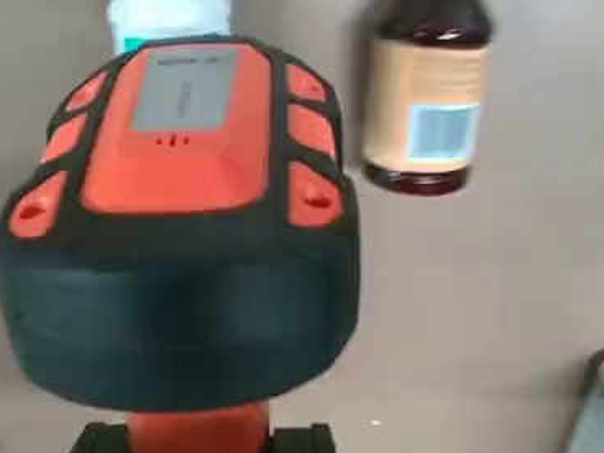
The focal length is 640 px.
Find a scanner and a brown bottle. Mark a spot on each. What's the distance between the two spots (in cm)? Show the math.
Scanner: at (179, 232), depth ≈ 8.5 cm
Brown bottle: at (430, 61), depth ≈ 22.4 cm
Offset across the image ≈ 9.9 cm
Depth offset = 22.4 - 8.5 = 13.9 cm
Distance = √(offset across the image² + depth offset²) = √(9.9² + 13.9²) = 17.1 cm
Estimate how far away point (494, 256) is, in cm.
30.6
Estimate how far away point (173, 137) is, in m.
0.103
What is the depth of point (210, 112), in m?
0.109
